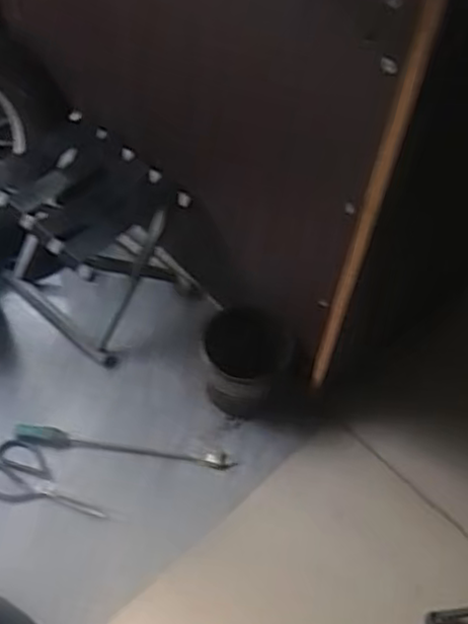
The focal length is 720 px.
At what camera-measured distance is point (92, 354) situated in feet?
4.654

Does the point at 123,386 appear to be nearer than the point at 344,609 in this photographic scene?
No

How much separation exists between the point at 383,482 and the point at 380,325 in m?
0.648

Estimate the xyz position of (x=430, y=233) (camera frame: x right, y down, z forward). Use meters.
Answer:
(0.447, -0.176, 1.658)

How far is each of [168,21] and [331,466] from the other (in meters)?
0.811

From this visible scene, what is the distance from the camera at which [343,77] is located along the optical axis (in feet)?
4.014

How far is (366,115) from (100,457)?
30.78 inches

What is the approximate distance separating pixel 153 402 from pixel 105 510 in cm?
21.7

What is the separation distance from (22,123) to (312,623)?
1084mm

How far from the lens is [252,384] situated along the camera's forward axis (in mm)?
1291

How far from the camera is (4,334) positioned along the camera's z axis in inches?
57.48

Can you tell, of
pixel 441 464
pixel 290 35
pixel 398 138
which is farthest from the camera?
pixel 441 464

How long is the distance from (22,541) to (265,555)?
0.420 m

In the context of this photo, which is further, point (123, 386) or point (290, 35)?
point (123, 386)

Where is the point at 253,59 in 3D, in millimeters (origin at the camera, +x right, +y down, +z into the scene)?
(34, -422, 1249)

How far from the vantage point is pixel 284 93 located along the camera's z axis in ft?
4.347

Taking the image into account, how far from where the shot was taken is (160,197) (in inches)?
51.70

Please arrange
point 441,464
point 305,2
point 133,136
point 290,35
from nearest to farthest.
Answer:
point 305,2 < point 290,35 < point 441,464 < point 133,136

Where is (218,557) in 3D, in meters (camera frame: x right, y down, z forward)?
(-0.027, 0.427, 1.230)

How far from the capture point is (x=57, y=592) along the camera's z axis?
3.889 feet

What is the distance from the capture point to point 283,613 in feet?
3.873

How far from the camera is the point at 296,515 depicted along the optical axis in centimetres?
126.3
